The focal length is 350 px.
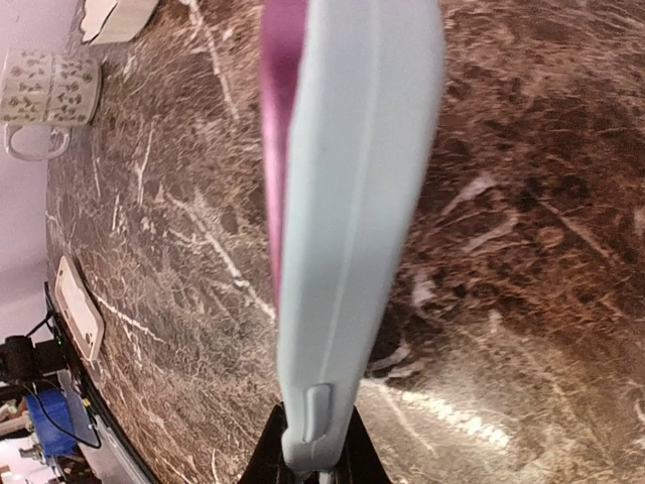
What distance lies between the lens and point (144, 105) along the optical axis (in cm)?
25.1

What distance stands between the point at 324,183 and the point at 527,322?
0.11 m

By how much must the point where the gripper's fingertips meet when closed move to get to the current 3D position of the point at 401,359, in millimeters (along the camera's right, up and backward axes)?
(37, 3, -44)

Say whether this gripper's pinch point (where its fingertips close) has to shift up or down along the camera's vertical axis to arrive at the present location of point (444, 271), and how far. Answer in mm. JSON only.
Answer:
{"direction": "up", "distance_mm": 41}

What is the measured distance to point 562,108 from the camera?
0.09 meters

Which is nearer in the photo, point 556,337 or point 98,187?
point 556,337

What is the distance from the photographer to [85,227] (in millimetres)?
372

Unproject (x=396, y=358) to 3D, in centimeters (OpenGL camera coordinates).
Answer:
(3.5, -4.9, -13.9)

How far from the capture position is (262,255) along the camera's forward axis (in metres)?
0.18

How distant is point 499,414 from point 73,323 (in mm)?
539

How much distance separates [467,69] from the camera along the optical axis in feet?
0.36

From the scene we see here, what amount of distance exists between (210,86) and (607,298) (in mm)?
230

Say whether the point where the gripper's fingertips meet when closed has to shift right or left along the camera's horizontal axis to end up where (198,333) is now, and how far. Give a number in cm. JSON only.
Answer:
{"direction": "left", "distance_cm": 8.1}

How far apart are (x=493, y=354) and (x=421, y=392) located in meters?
0.04

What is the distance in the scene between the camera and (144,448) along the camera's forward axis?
348 millimetres

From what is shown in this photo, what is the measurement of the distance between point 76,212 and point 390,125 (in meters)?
0.49

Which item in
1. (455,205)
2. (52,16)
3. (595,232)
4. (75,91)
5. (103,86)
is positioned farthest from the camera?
(52,16)

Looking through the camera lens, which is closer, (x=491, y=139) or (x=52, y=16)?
(x=491, y=139)

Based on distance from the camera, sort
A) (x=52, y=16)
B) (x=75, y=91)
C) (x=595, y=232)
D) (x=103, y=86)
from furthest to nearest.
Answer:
(x=52, y=16)
(x=103, y=86)
(x=75, y=91)
(x=595, y=232)

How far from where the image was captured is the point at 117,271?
12.17 inches

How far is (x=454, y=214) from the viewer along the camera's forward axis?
0.393 feet

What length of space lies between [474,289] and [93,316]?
1.338ft

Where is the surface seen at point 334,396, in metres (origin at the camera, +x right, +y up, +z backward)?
(0.003, -0.023, -0.049)

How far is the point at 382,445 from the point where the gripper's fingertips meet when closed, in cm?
7.7

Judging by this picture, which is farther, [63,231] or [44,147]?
[44,147]

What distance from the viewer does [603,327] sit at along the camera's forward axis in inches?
3.47

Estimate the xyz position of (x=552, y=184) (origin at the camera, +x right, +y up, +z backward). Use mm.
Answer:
(81, 20, -97)
